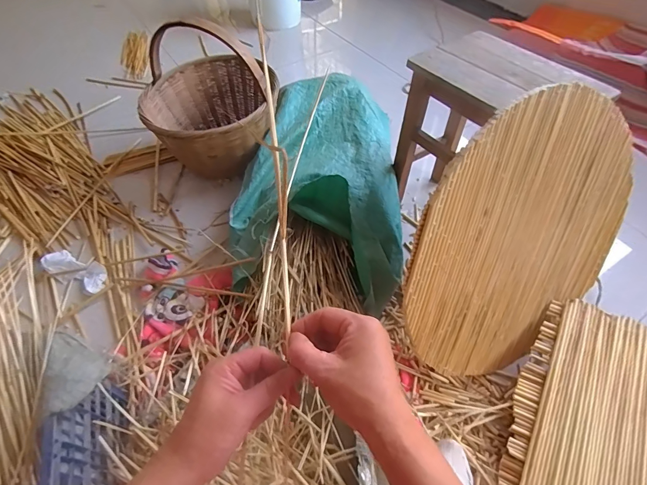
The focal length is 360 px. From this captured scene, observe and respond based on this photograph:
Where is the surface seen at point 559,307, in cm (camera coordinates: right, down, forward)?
(51.9, 14.3, 78.4)

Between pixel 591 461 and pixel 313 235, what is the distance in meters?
0.705

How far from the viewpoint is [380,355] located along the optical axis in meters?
0.275

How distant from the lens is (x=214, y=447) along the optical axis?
0.278 meters

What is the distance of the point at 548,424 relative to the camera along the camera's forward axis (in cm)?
68.6

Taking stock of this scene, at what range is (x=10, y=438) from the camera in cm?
52.6

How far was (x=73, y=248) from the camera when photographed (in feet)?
3.390

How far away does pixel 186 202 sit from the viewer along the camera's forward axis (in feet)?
3.770

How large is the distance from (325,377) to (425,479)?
93 millimetres

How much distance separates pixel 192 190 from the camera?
3.921 feet

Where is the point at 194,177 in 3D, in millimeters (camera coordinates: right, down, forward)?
(-449, -225, 1237)

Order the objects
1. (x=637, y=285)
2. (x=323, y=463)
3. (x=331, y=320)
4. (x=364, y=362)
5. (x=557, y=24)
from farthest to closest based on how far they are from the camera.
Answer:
1. (x=557, y=24)
2. (x=637, y=285)
3. (x=323, y=463)
4. (x=331, y=320)
5. (x=364, y=362)

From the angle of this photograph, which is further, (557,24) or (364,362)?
(557,24)

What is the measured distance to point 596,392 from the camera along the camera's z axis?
70.5 cm

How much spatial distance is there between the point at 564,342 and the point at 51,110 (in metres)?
1.953

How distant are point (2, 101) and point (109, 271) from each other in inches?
42.53

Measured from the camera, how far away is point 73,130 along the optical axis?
137.5cm

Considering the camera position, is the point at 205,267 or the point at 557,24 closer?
the point at 205,267

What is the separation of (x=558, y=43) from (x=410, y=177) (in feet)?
3.429

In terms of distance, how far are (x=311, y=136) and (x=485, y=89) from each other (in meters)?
0.515

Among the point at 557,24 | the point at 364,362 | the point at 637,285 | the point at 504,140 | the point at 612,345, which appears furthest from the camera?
the point at 557,24

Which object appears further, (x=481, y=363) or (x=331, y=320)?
(x=481, y=363)

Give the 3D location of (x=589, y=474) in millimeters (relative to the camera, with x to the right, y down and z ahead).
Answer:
(479, 419, 642)
